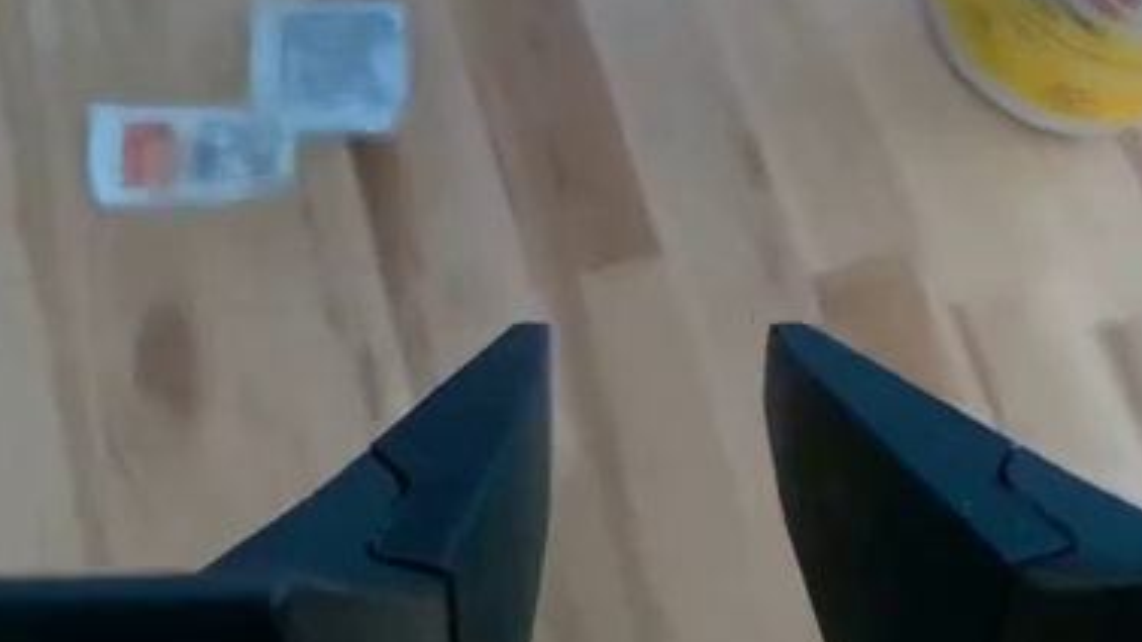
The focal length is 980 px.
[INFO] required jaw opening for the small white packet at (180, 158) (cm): 3.2
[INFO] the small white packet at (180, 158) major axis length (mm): 61
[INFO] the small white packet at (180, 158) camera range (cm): 30.3
